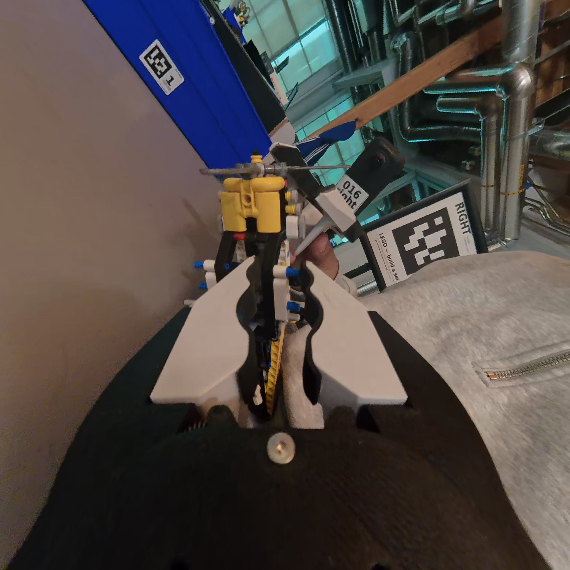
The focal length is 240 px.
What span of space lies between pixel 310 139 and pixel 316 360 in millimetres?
2765

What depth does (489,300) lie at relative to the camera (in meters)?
0.26

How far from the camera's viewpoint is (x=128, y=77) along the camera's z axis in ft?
0.85

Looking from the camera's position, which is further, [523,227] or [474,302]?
[523,227]

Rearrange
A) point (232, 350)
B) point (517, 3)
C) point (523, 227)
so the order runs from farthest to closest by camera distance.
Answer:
point (523, 227), point (517, 3), point (232, 350)

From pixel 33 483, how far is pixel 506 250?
3.55 m

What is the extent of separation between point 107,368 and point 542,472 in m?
0.26

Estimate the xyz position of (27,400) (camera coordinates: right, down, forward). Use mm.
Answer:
(-90, 40, 83)

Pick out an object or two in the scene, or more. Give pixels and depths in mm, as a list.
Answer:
- thin rotor blades (246, 169): 138 mm

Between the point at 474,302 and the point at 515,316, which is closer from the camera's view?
the point at 515,316

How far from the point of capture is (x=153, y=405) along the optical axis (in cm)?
6.2

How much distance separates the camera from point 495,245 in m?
2.62

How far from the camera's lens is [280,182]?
0.14 meters

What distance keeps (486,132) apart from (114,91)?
305.4 centimetres

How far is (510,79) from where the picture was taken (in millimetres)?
1765

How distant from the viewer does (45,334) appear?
96 mm

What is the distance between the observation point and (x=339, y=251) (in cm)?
318.2

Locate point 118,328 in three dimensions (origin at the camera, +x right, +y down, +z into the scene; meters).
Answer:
(-0.087, 0.023, 0.125)
